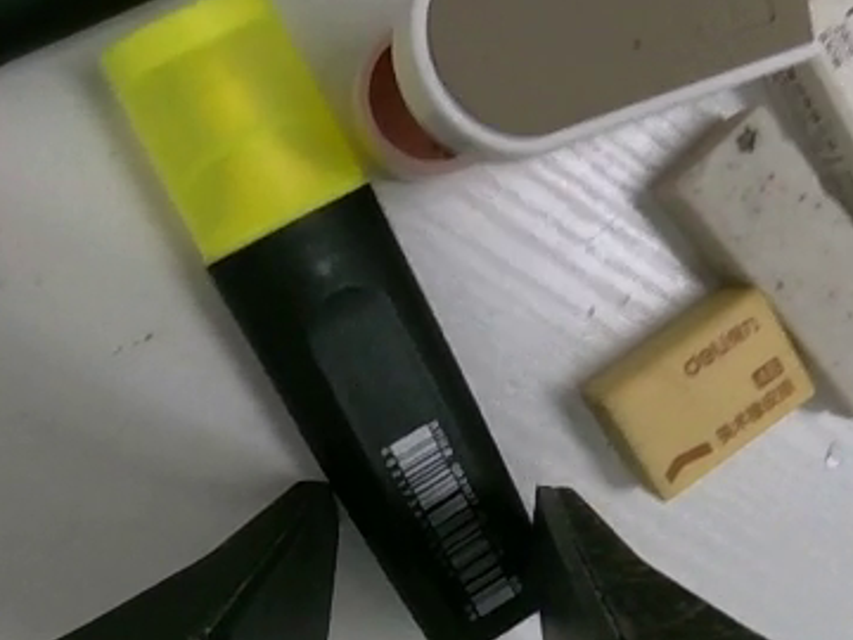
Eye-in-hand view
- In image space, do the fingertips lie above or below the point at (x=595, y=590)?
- In the image, the fingertips are above the point at (x=595, y=590).
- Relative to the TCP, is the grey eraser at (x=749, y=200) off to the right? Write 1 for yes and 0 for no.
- 1
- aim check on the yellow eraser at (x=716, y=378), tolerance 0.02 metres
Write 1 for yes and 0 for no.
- 0
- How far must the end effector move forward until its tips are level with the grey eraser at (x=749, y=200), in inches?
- Roughly 1.4 inches ahead of the tips.
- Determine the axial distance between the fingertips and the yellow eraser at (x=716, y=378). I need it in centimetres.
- Still 1.6 centimetres.
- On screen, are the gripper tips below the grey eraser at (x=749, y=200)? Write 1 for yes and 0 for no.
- 1.
